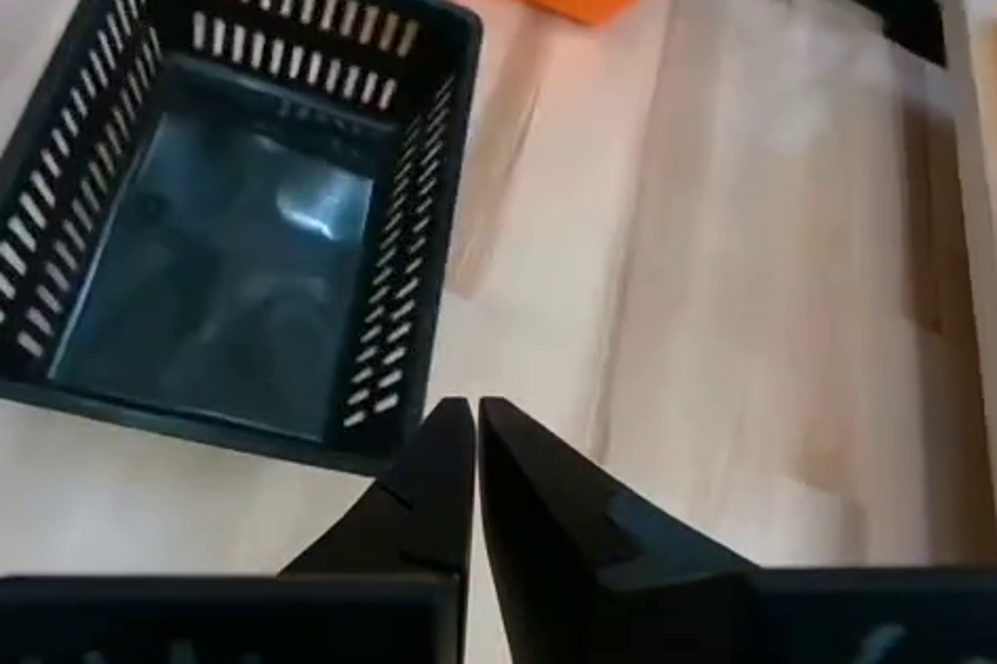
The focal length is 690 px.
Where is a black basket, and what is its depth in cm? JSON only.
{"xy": [207, 218], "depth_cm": 22.7}
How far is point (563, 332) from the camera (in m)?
0.254
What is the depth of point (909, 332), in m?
0.311
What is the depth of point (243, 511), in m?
0.199
